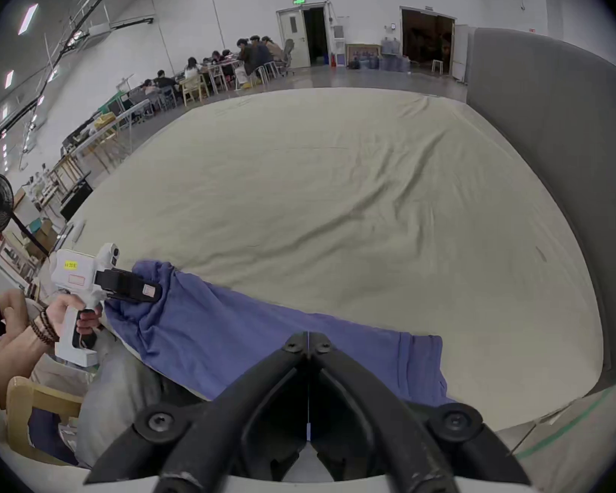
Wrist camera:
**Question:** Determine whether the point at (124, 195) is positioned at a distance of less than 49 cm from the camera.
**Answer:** No

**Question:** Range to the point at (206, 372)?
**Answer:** 25.2 cm

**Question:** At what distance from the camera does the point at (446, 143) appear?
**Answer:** 54.5 cm

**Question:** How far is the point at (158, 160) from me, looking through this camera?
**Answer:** 74.0 cm

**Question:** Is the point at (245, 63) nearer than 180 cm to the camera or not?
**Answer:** No

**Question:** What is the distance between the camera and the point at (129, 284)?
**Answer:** 30.0 cm

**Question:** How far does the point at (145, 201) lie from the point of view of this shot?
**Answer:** 54.8 cm

